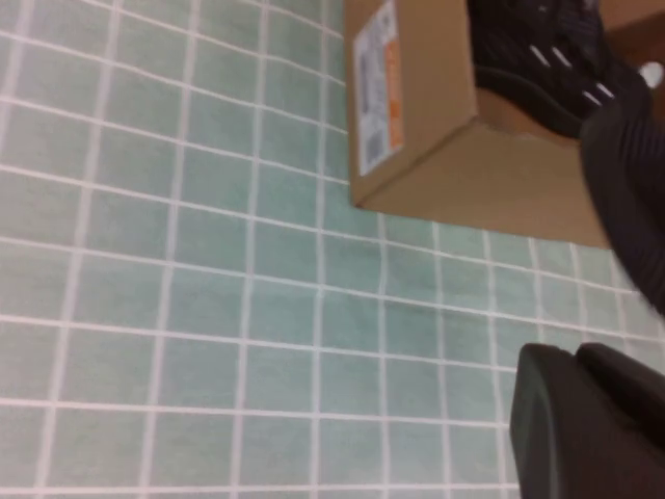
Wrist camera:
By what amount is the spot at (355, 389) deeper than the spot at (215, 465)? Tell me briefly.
50 millimeters farther.
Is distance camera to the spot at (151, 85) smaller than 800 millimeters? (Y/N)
Y
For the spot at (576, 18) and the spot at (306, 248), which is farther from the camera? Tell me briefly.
The spot at (576, 18), it's more distant.
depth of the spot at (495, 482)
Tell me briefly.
It's about 398 millimeters away.
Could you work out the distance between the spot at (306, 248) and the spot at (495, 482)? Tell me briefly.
It's about 189 millimeters.
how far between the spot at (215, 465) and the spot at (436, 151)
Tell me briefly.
Estimated: 199 millimeters.
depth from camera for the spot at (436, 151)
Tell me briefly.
Its depth is about 335 millimeters.
